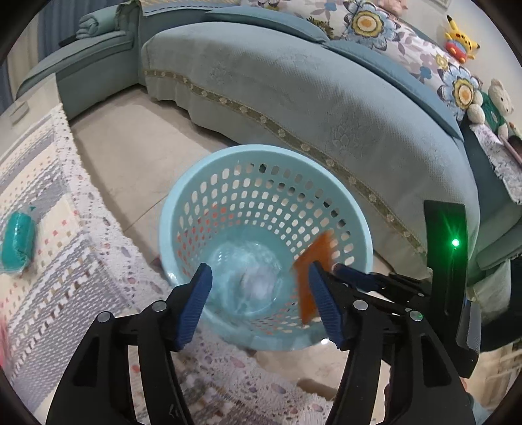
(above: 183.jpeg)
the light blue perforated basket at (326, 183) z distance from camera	30 cm
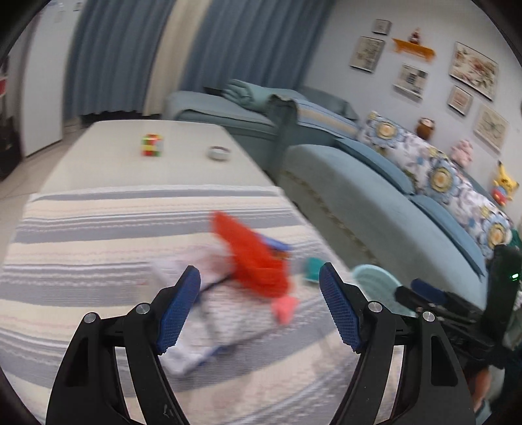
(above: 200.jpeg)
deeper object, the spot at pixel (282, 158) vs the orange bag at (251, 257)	the spot at pixel (282, 158)
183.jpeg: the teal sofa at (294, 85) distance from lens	43 cm
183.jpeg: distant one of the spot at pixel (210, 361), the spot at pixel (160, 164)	the spot at pixel (160, 164)
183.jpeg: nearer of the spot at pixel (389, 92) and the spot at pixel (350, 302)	the spot at pixel (350, 302)
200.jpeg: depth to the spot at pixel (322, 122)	119 cm
